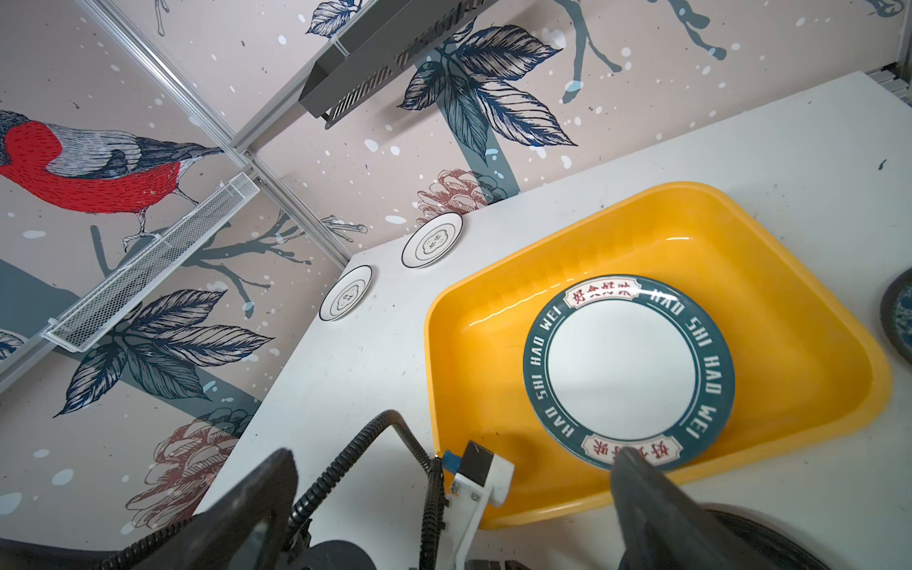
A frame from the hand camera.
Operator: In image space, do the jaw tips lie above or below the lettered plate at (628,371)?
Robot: In the photo, the jaw tips are below the lettered plate at (628,371).
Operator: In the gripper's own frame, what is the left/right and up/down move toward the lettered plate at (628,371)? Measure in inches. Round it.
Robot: Aligning the claw with the lettered plate at (628,371) in the gripper's own frame takes 7 inches right and 5 inches down.
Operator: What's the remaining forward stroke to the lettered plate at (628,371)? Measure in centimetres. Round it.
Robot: 19 centimetres ahead.
